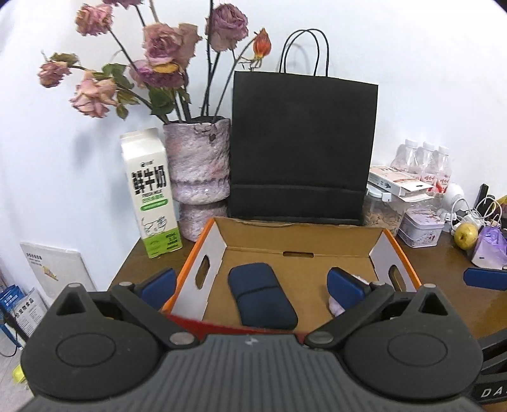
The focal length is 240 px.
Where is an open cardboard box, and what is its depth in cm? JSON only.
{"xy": [301, 242], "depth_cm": 42.3}
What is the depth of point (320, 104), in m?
0.35
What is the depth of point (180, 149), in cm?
37.0
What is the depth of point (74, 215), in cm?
57.8
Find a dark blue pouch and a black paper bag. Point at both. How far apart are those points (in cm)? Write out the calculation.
Dark blue pouch: pixel (261, 295), depth ≈ 30.9 cm
Black paper bag: pixel (303, 149), depth ≈ 38.6 cm
Offset in the image plane ≈ 23.1 cm
Depth offset = 38.6 − 30.9 = 7.7 cm
Straight-line distance = √(offset in the image plane² + depth offset²) = √(23.1² + 7.7²) = 24.3 cm
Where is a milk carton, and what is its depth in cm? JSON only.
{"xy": [152, 193], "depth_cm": 37.4}
